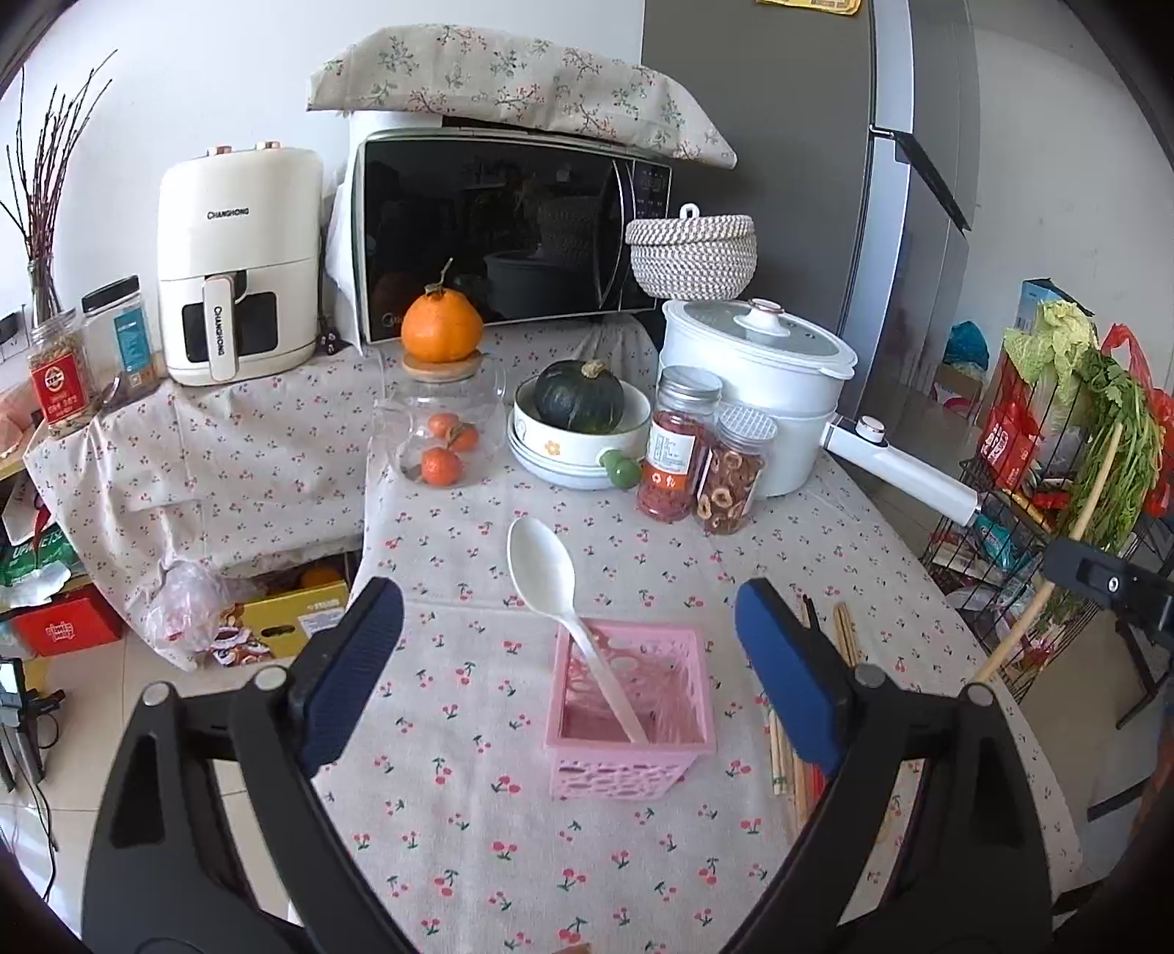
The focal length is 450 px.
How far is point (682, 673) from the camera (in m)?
0.22
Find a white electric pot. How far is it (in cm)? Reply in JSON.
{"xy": [756, 382], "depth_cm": 39.7}
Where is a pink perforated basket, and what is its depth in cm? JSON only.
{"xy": [624, 778], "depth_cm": 19.4}
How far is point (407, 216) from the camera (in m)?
0.42
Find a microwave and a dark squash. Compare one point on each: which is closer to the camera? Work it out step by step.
Microwave: pixel (507, 228), depth ~ 50.2 cm
Dark squash: pixel (580, 397), depth ~ 45.1 cm
Depths: 45.1 < 50.2
Closer to the camera: dark squash
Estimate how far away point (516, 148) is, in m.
0.44
